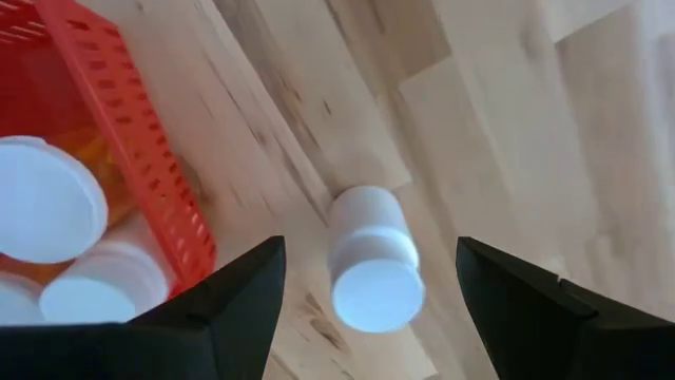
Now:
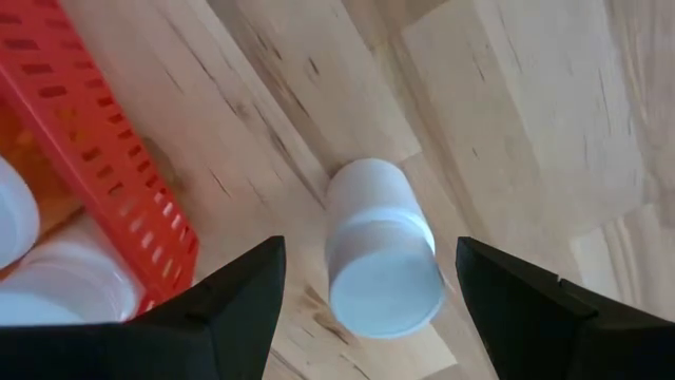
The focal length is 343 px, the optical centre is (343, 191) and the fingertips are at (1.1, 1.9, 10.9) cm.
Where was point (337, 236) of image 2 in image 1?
[338, 248]
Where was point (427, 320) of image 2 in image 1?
[408, 321]
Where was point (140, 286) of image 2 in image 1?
[173, 279]
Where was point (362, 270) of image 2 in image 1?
[359, 275]
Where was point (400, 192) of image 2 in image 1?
[392, 214]
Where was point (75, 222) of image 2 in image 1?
[125, 225]
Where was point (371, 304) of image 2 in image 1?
[365, 302]
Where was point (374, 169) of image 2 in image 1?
[372, 194]
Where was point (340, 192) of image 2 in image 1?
[341, 211]
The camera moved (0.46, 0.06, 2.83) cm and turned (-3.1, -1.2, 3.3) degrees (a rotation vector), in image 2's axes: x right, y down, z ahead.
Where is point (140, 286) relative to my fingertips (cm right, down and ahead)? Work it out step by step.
In image 1: (173, 279)
Lens distortion: small
Without the rotation = (173, 279) rotated by (3.1, 1.2, -3.3) degrees = (189, 268)
Parallax in x = 189 - 140 = 49 px
Pixels from centre = 189 - 343 = -154 px
Depth = (focal length · move right - pixels from centre · move ahead) / parallax = (343 · 0.46 - (-154) · 2.83) / 49 = (157.78 - (-435.82)) / 49 = 593.6 / 49 = 12.1 cm
Right of the camera = (x - centre x) · depth / focal length = (140 - 343) · 12.1 / 343 = -7.2 cm
Down from the camera = (y - centre y) · depth / focal length = (286 - 191) · 12.1 / 343 = 3.4 cm
From the fingertips = (right, down, depth) - fingertips = (-7.2, 3.4, 12.1) - (1.1, 1.9, 10.9) = (-8.3, 1.5, 1.2) cm
Between the fingers? no
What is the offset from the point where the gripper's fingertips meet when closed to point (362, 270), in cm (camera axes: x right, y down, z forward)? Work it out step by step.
In image 1: (359, 275)
Lens distortion: small
Without the rotation = (359, 275) rotated by (3.1, 1.2, -3.3) degrees = (370, 254)
Parallax in y = 254 - 270 = -16 px
Pixels from centre = 254 - 191 = 63 px
Depth = (focal length · move down - pixels from centre · move ahead) / parallax = (343 · 0.06 - 63 · 2.83) / (-16) = (20.58 - 178.29) / (-16) = -157.71 / (-16) = 9.9 cm
Right of the camera = (x - centre x) · depth / focal length = (362 - 343) · 9.9 / 343 = 0.5 cm
Down from the camera = (y - centre y) · depth / focal length = (270 - 191) · 9.9 / 343 = 2.3 cm
From the fingertips = (right, down, depth) - fingertips = (0.5, 2.3, 9.9) - (1.1, 1.9, 10.9) = (-0.6, 0.4, -1.0) cm
Between the fingers? yes
